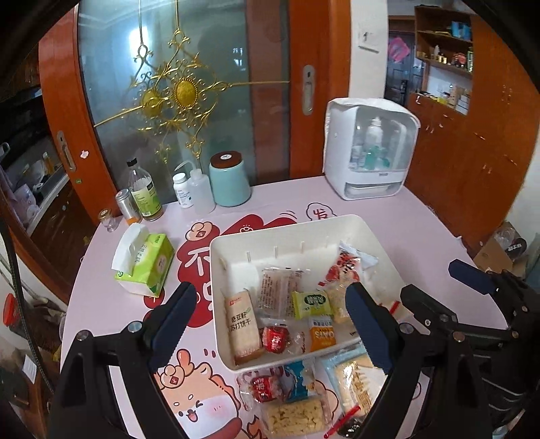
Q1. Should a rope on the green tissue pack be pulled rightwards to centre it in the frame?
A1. Yes

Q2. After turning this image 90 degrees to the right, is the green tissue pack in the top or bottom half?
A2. Top

